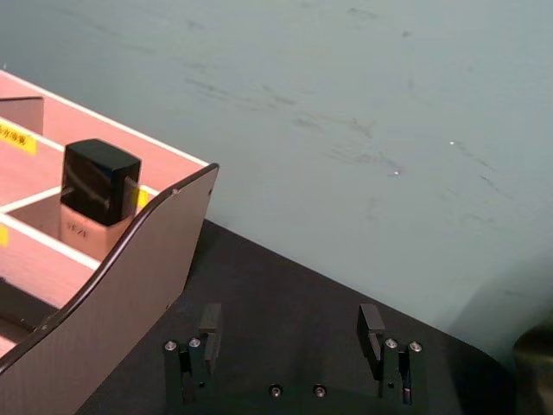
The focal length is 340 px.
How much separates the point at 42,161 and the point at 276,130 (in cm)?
24.1

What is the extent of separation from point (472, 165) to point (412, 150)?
6.3 centimetres

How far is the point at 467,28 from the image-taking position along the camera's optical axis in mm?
317

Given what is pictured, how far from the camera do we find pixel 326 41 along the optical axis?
13.97 inches

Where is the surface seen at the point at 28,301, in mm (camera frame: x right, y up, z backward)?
(-142, -54, -194)

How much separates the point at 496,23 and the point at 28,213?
1.350 feet

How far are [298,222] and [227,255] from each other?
101 millimetres

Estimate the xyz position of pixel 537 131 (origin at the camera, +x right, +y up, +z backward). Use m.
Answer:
(0.257, 0.074, -0.330)

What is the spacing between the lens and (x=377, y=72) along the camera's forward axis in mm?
352

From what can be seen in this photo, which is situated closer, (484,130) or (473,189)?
(484,130)

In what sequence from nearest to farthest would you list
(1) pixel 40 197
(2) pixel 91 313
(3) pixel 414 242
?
1. (2) pixel 91 313
2. (1) pixel 40 197
3. (3) pixel 414 242

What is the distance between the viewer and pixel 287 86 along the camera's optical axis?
0.383 metres

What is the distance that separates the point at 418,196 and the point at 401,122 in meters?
0.087

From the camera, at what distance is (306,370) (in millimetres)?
292

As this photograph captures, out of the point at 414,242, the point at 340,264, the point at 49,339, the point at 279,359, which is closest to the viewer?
the point at 49,339

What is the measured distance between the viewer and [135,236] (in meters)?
0.185

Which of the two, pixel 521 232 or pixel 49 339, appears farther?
pixel 521 232

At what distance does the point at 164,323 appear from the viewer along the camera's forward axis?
0.944ft

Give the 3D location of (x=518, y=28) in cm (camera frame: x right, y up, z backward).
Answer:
(22.1, 16.2, -30.7)

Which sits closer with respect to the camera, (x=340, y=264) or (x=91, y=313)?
(x=91, y=313)

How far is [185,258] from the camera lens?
287mm

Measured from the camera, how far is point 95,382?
0.219 meters

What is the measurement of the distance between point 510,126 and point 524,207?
0.090 m
